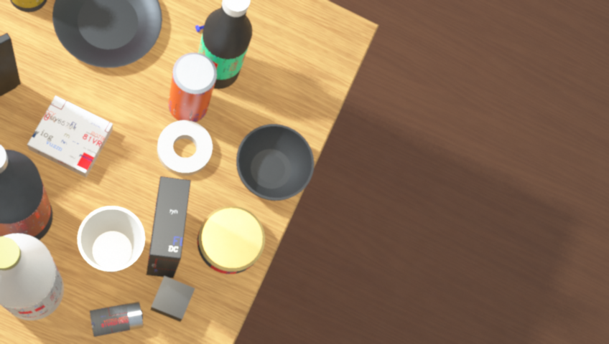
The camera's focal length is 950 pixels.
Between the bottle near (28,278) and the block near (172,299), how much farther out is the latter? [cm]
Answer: 20
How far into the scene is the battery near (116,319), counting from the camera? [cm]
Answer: 116
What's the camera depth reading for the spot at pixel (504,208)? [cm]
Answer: 210
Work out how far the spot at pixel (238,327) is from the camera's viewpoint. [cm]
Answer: 121
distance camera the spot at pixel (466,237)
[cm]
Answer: 206
